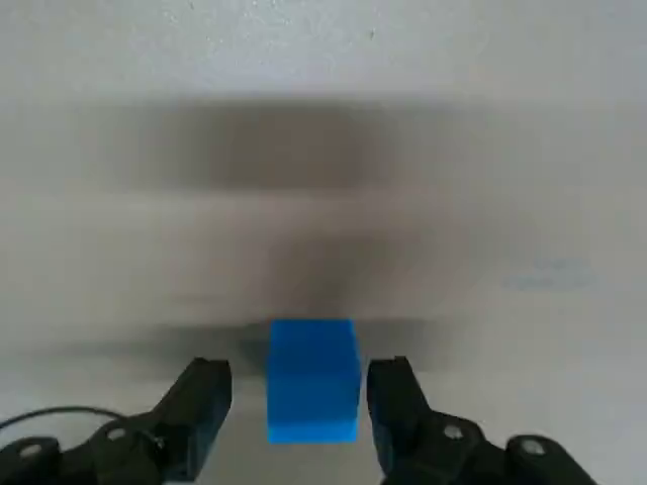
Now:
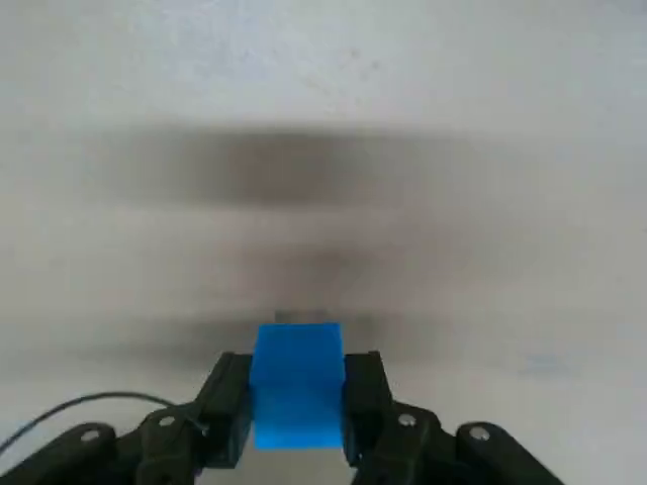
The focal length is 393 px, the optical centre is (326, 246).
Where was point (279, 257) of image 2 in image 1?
[205, 128]
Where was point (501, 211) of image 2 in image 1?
[495, 59]
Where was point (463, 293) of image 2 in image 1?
[447, 178]
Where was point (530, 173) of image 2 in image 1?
[533, 0]
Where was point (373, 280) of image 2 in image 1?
[330, 160]
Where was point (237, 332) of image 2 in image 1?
[162, 235]
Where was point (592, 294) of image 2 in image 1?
[614, 179]
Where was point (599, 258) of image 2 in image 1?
[625, 127]
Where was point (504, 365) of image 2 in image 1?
[502, 275]
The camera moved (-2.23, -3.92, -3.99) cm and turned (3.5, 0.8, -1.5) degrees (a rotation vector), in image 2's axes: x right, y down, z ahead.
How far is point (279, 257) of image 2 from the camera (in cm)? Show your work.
In image 1: (205, 128)
Lens distortion: small
With the camera's turn undone = (205, 128) rotated by (-3.5, -0.8, 1.5) degrees = (204, 150)
Shift in y = 150 - 257 = -107 px
Pixels from centre = 150 - 246 = -96 px
Depth = (focal length * move down - pixels from centre * move ahead) / shift = (393 * (-3.92) - (-96) * (-3.99)) / (-107) = (-1540.56 - 383.04) / (-107) = -1923.6 / (-107) = 18.0 cm
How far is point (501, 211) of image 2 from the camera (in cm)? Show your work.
In image 1: (495, 59)
Lens distortion: small
With the camera's turn undone = (495, 59) rotated by (-3.5, -0.8, 1.5) degrees = (489, 93)
Shift in y = 93 - 211 = -118 px
Pixels from centre = 93 - 246 = -153 px
Depth = (focal length * move down - pixels from centre * move ahead) / shift = (393 * (-3.92) - (-153) * (-3.99)) / (-118) = (-1540.56 - 610.47) / (-118) = -2151.03 / (-118) = 18.2 cm
